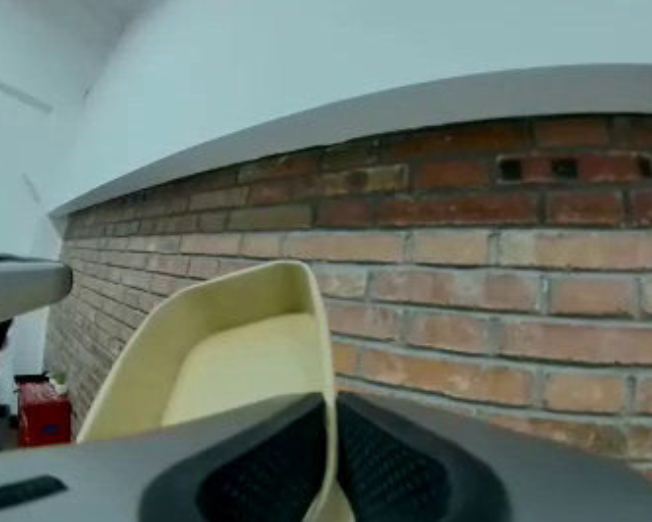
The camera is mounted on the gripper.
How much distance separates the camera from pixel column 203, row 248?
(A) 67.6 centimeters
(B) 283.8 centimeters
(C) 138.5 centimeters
(A)
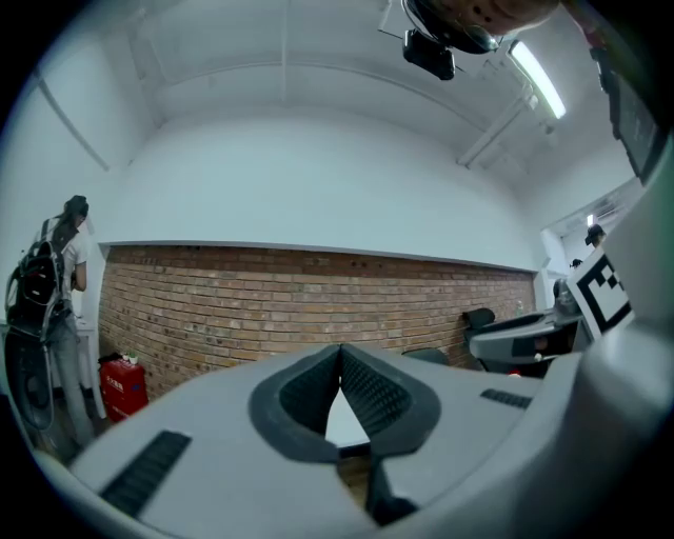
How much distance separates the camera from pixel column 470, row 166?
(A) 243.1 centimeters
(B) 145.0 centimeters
(B)
